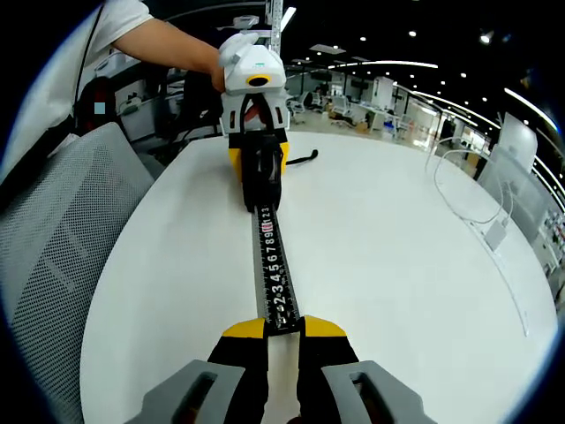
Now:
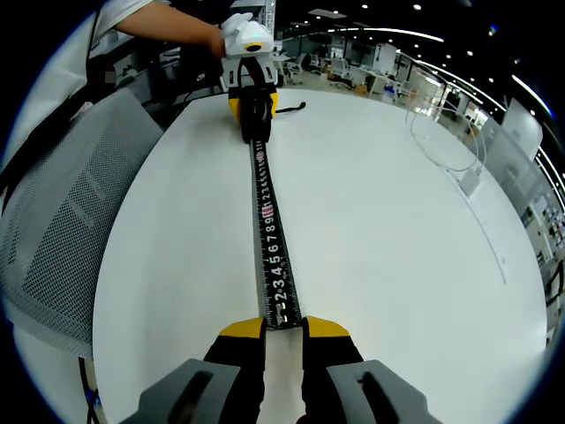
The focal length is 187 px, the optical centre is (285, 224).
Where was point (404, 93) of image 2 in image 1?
[403, 127]
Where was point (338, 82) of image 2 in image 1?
[339, 120]
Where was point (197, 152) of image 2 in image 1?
[188, 215]
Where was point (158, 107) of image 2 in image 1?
[159, 143]
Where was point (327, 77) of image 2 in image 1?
[329, 115]
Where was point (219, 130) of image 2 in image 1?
[216, 185]
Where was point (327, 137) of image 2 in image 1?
[345, 197]
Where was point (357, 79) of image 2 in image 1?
[357, 116]
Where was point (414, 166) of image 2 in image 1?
[440, 224]
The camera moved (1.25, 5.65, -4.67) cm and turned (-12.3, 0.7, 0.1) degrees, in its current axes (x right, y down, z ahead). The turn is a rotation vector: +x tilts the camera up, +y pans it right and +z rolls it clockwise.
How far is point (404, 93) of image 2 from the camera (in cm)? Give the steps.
Match in image 1: (403, 127)
Lens distortion: too large to triangulate
Depth by eye ≈ 299.6 cm
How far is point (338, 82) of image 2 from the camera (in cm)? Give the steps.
Match in image 1: (339, 120)
Lens distortion: too large to triangulate
Depth by eye ≈ 330.1 cm
